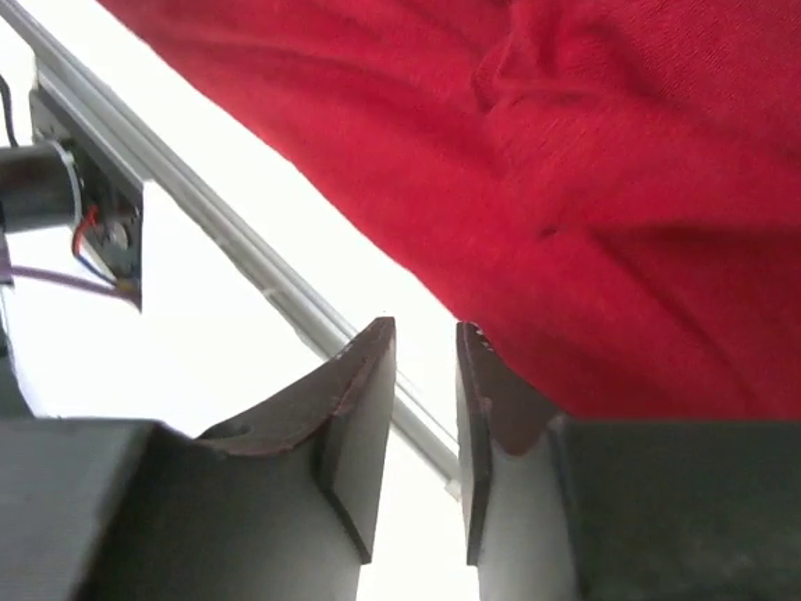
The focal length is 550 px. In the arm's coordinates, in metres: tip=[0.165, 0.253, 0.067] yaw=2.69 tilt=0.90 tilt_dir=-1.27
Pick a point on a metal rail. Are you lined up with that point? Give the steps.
Metal rail: at (211, 212)
Spot straight below the gripper: (516, 298)
Gap right in the picture ≈ -0.220 m
Gap up in the picture ≈ 0.004 m
Picture right, in the arm's axes = (cos(yaw), sin(yaw)) = (cos(2.69), sin(2.69)) = (-0.900, 0.436)
Picture up, in the arm's axes = (-sin(yaw), cos(yaw)) = (-0.436, -0.900)
Move = gap right × picture right + gap up × picture up = -0.220 × (-0.900, 0.436) + 0.004 × (-0.436, -0.900) = (0.196, -0.100) m
New position = tip + move = (0.165, 0.253) + (0.196, -0.100) = (0.361, 0.153) m
Distance to move = √(0.196² + (-0.100)²) = 0.220 m
Lined up (within 0.02 m)? 0.220 ≥ 0.02, so no
